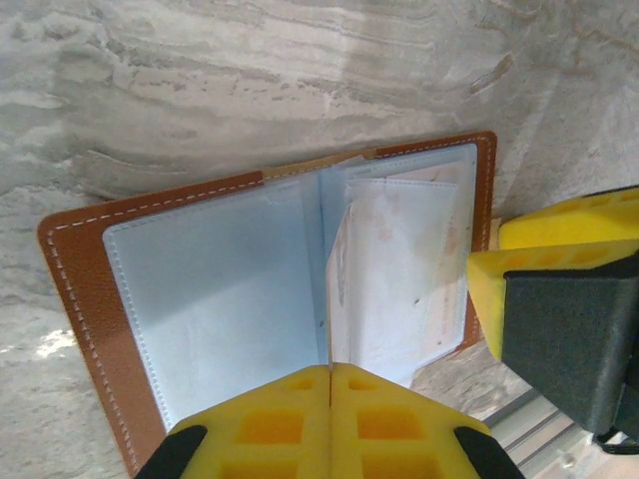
[request] Compared with the credit cards near x=399, y=270, is the surface at x=91, y=252 closer to the camera? Answer yes or no.
[reply] yes
[request] Give me the range from the camera to the bench near x=251, y=70. Give it in millimetres. Roughly is fine.
[reply] 111
[request] Relative to the camera, is the surface at x=274, y=428 nearer than the surface at x=200, y=257? Answer yes or no.
[reply] yes
